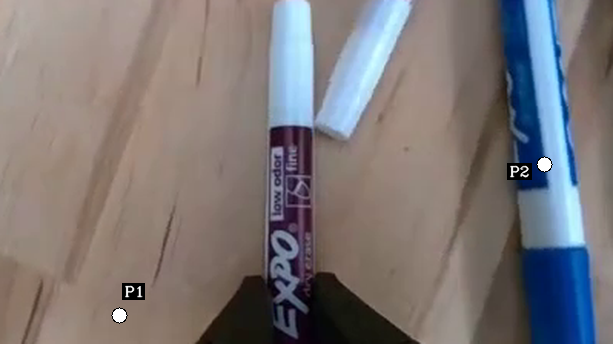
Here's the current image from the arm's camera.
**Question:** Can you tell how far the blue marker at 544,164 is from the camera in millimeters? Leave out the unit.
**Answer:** 93

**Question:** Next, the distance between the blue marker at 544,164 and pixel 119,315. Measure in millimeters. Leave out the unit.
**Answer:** 85

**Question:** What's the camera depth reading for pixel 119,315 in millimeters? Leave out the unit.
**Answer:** 96

